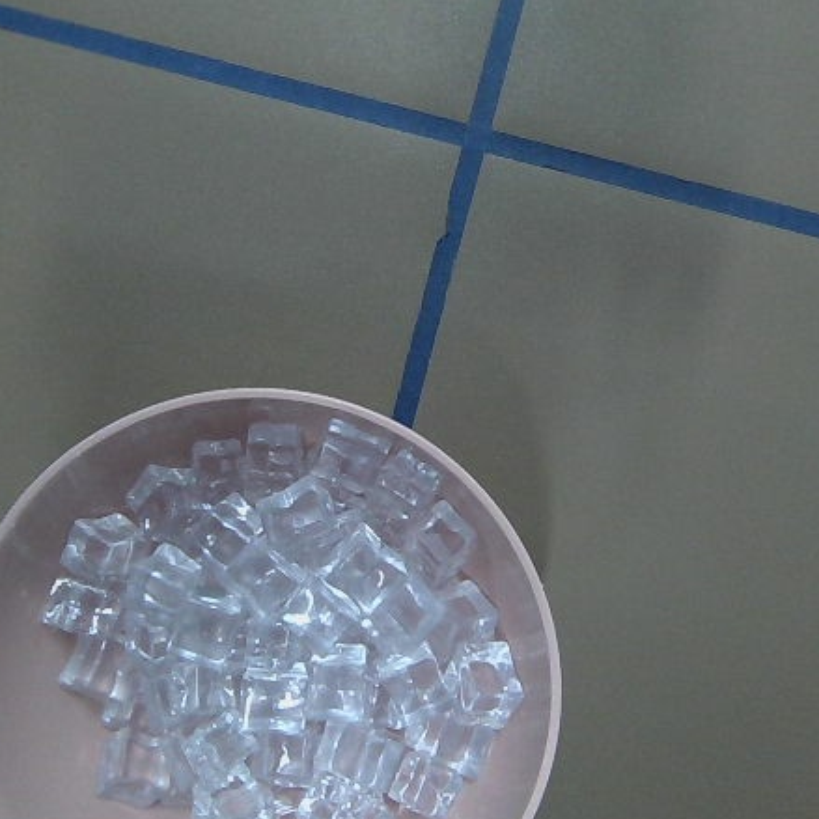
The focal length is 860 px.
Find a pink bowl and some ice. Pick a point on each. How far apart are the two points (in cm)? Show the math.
Pink bowl: at (28, 739), depth ≈ 31.8 cm
Ice: at (428, 788), depth ≈ 33.1 cm
Offset in the image plane ≈ 15.0 cm
Depth offset = 33.1 − 31.8 = 1.3 cm
Straight-line distance = √(offset in the image plane² + depth offset²) = √(15.0² + 1.3²) = 15.1 cm
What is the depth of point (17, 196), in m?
0.378
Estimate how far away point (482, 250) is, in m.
0.377
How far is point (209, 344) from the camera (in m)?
0.379
